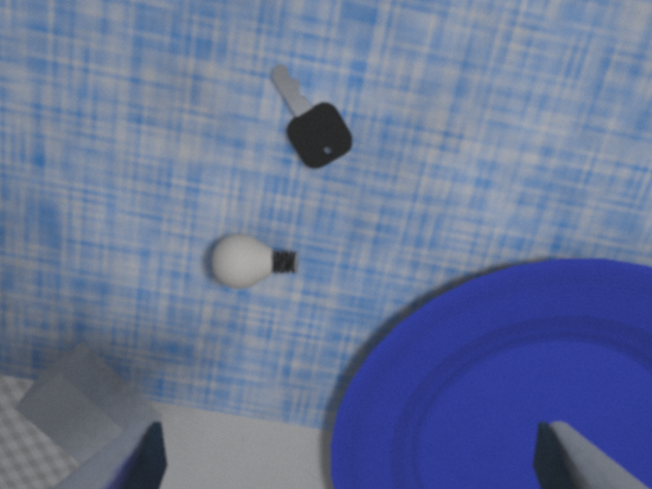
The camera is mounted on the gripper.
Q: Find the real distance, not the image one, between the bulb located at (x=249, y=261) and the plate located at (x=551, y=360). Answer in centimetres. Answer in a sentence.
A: That's roughly 16.4 cm.
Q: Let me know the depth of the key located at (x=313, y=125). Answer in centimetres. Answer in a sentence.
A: The key located at (x=313, y=125) sits about 31.4 cm away.
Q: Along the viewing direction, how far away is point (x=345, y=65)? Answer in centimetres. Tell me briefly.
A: 30.8 cm or so.
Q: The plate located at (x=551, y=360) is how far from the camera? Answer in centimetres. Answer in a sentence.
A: The camera is 35.6 cm from the plate located at (x=551, y=360).
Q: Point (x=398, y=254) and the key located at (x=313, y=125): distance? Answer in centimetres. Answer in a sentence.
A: The distance is about 7.6 cm.
